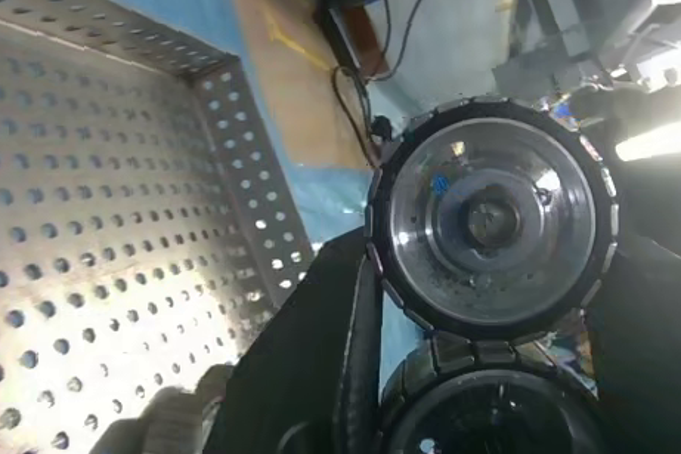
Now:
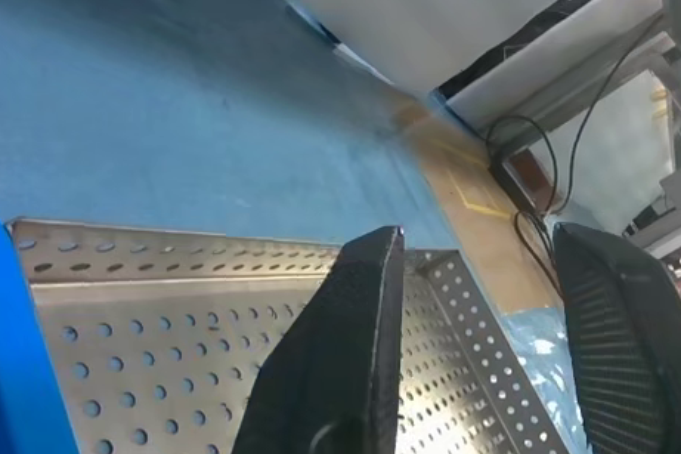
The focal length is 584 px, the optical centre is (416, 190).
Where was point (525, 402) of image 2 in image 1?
[295, 256]
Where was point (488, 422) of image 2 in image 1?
[243, 273]
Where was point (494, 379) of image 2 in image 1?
[261, 224]
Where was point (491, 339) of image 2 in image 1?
[265, 175]
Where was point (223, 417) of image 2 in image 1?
out of view
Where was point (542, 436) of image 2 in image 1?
hidden
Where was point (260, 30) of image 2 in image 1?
out of view
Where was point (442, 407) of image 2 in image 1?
[173, 244]
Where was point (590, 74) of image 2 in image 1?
out of view
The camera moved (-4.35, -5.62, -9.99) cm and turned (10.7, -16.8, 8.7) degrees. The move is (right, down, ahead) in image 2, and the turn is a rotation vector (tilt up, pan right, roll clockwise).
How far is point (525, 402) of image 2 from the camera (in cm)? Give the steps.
Match in image 1: (295, 256)
Lens distortion: small
Corrected for the turn = (295, 256) rotated by (-10.7, 16.8, -8.7) degrees = (487, 374)
Disparity in x = 487 - 525 = -38 px
Pixels from centre = 487 - 416 = 71 px
Depth = (focal length × move right - pixels from centre × move ahead) / disparity = (584 × (-4.35) - 71 × (-9.99)) / (-38) = (-2540.4 - (-709.29)) / (-38) = -1831.11 / (-38) = 48.2 cm
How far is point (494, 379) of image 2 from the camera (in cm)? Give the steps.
Match in image 1: (261, 224)
Lens distortion: small
Corrected for the turn = (261, 224) rotated by (-10.7, 16.8, -8.7) degrees = (449, 344)
Disparity in x = 449 - 494 = -45 px
Pixels from centre = 449 - 416 = 33 px
Depth = (focal length × move right - pixels from centre × move ahead) / disparity = (584 × (-4.35) - 33 × (-9.99)) / (-45) = (-2540.4 - (-329.67)) / (-45) = -2210.73 / (-45) = 49.1 cm
